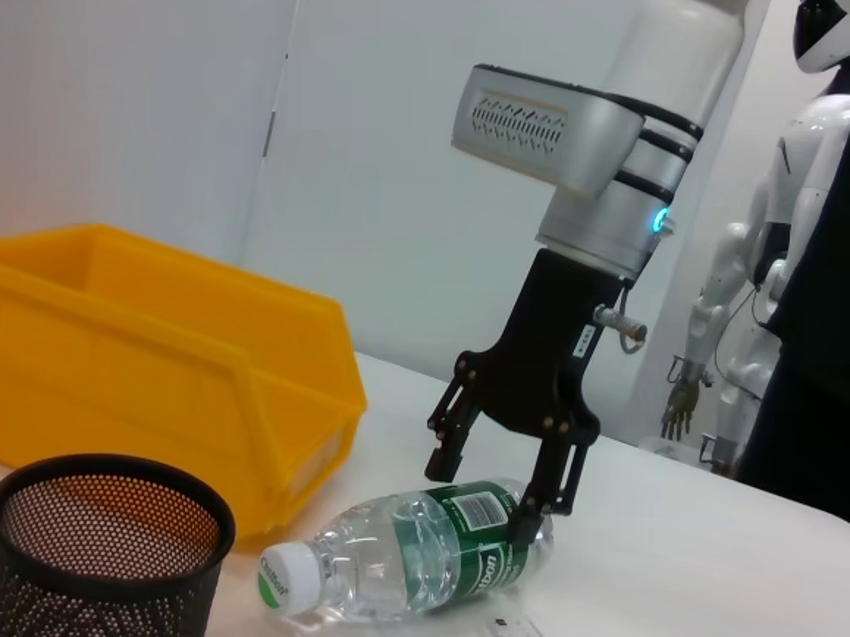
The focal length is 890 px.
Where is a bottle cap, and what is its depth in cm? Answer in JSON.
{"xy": [289, 565], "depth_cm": 40.8}
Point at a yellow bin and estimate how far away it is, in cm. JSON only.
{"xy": [107, 341], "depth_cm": 46.1}
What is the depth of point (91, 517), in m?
0.34
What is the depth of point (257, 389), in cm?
44.6
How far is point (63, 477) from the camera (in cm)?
33.0
